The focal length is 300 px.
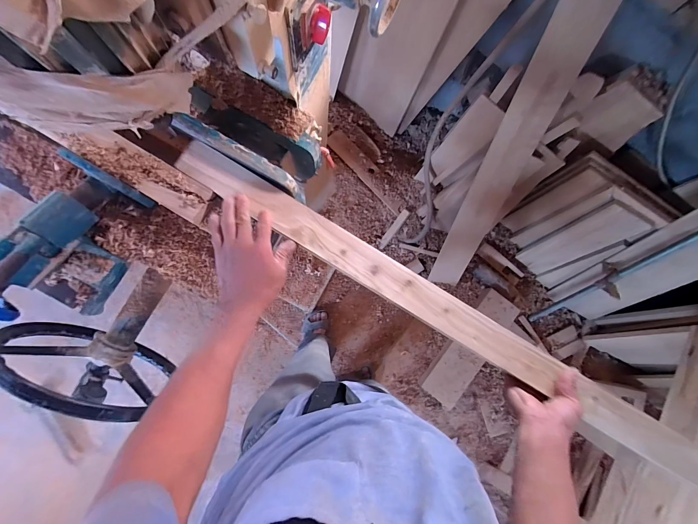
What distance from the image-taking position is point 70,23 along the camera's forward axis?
21.1cm

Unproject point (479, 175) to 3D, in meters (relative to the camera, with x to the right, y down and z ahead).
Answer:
(0.417, -0.278, 0.972)

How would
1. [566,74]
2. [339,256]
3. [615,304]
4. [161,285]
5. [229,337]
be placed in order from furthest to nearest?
[615,304] > [566,74] > [161,285] > [339,256] > [229,337]

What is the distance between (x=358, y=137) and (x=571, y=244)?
3.117 feet

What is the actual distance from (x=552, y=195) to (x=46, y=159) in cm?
136.8

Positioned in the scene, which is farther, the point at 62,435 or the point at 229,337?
the point at 62,435

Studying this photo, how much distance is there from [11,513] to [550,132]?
249.1 centimetres

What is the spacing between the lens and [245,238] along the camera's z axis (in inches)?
17.47

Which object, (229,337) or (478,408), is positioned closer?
(229,337)

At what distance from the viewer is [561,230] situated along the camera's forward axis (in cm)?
112.2

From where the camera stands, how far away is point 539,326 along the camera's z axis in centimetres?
128.6

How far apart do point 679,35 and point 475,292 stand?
2.992 ft

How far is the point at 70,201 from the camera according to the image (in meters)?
0.431

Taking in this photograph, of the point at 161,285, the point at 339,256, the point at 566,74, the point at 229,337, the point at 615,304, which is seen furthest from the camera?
the point at 615,304

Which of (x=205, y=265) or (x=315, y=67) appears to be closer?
(x=205, y=265)

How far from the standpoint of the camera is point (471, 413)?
4.154 feet

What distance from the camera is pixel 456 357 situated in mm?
1266

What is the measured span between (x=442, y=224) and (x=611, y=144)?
22.44 inches

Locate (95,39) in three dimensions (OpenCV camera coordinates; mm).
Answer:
(-193, -169, 231)

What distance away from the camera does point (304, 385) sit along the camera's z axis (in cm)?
55.3

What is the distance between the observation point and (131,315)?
563 mm

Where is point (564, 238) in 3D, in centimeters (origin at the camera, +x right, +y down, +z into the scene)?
(79.8, -8.8, 112.4)

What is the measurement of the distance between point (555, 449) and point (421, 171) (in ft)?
3.547
